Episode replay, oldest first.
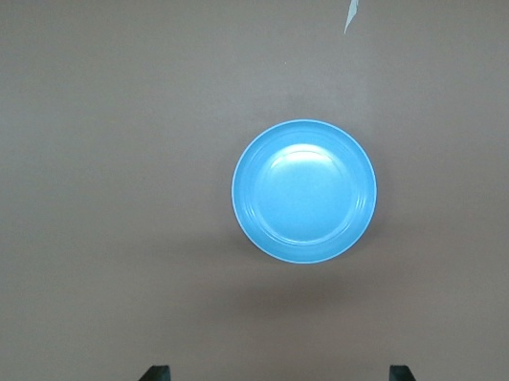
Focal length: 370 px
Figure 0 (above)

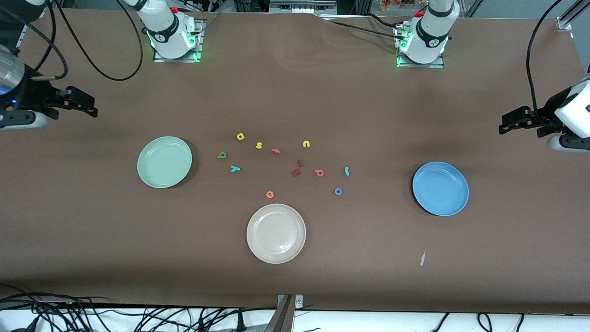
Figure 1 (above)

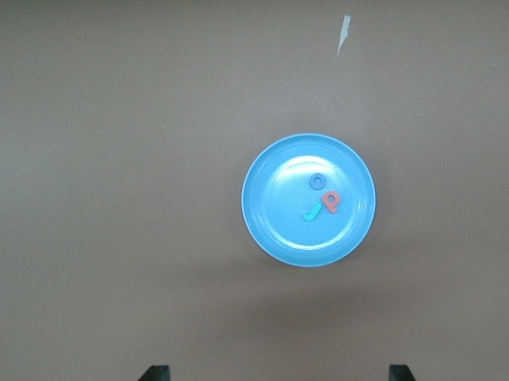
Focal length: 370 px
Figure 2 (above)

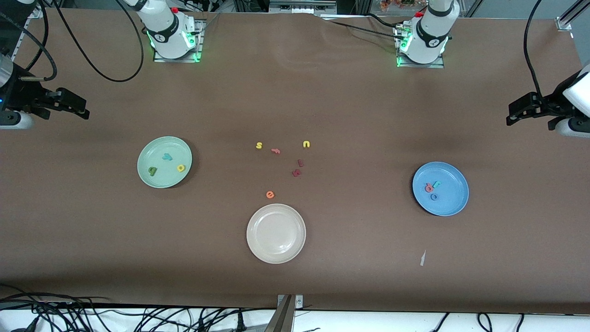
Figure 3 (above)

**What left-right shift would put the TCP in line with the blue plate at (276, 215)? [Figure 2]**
left: 3.2 cm

